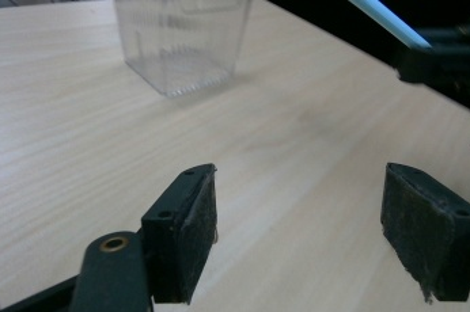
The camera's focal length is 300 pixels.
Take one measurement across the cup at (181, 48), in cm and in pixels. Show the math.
Real size ~ 12.2 cm
Opposite edges: (122, 48), (239, 48)
Size in the image = 239 - 122 = 117 px
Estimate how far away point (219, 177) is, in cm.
25.1
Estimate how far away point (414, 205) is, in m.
0.080
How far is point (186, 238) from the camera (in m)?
0.072
